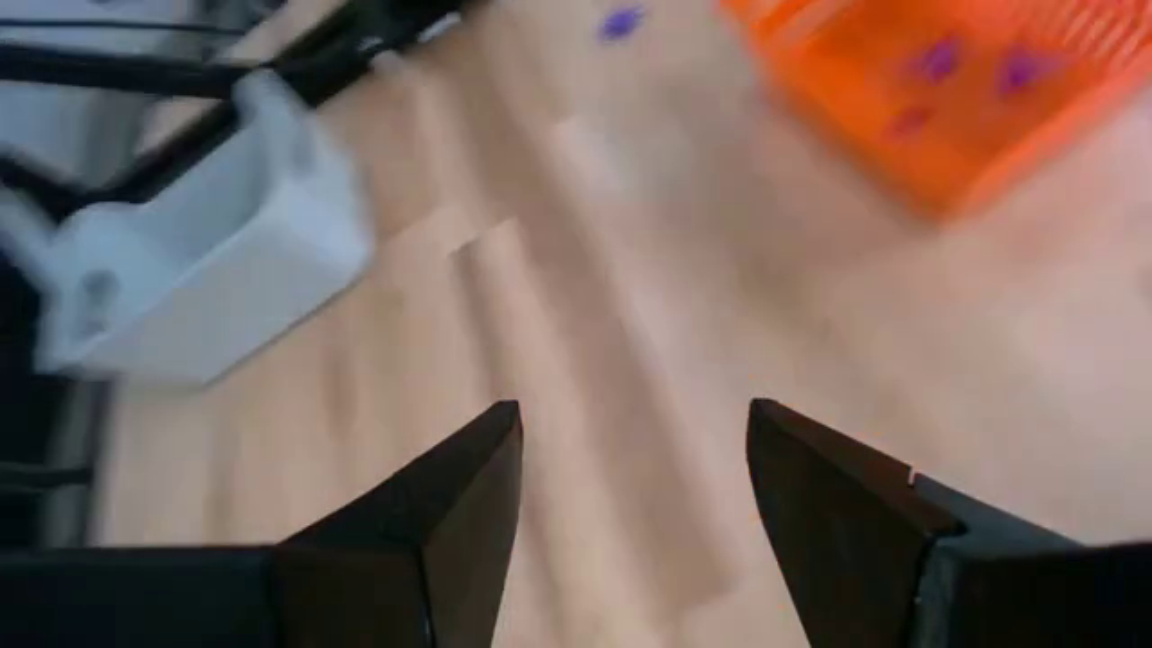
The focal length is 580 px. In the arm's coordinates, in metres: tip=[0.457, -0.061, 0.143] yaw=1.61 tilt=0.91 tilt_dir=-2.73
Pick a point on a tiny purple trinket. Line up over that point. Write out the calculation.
Tiny purple trinket: pixel (618, 33)
Going straight down, the gripper lands at: (771, 522)
Gap right in the image ≈ -0.051 m
Gap up in the image ≈ 0.296 m
Image right, in the arm's axes = (cos(yaw), sin(yaw)) = (cos(1.61), sin(1.61)) = (-0.039, 0.999)
Image up, in the arm's axes = (-sin(yaw), cos(yaw)) = (-0.999, -0.039)
Move = gap right · image right + gap up · image up = -0.051 · (-0.039, 0.999) + 0.296 · (-0.999, -0.039) = (-0.294, -0.062) m
New position = tip + move = (0.457, -0.061) + (-0.294, -0.062) = (0.163, -0.123) m
Distance to move = √((-0.294)² + (-0.062)²) = 0.300 m
Lined up to begin with (within 0.02 m)? 0.300 ≥ 0.02, so no
